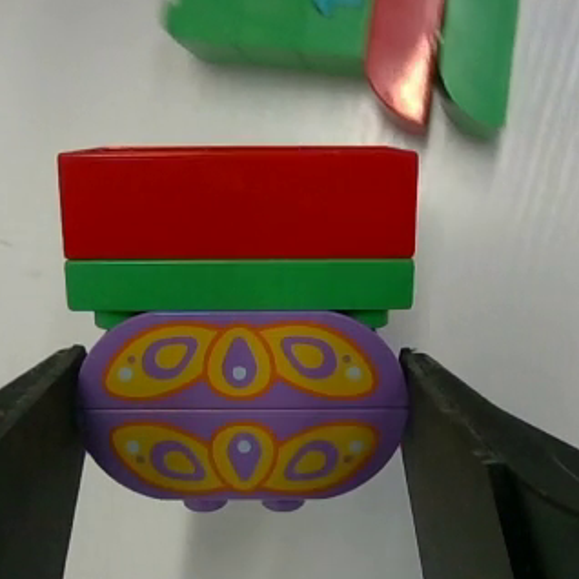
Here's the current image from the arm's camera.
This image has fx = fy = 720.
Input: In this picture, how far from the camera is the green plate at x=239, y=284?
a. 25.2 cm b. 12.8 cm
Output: b. 12.8 cm
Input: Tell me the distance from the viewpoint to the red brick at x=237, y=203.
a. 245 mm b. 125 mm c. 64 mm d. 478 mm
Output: b. 125 mm
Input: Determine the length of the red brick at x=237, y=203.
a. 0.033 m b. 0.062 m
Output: b. 0.062 m
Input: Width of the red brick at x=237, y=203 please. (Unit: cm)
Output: 1.9 cm.
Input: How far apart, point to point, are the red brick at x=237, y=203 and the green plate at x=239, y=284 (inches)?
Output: 0.6 in.
